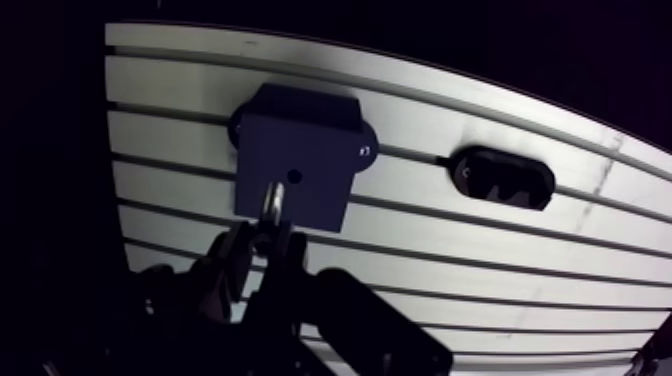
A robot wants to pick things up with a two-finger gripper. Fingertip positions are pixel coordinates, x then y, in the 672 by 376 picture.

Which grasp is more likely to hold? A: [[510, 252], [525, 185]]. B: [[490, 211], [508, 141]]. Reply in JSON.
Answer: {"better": "B", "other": "finger_hits_object"}

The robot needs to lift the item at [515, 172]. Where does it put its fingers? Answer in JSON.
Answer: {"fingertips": [[500, 215], [512, 137]]}

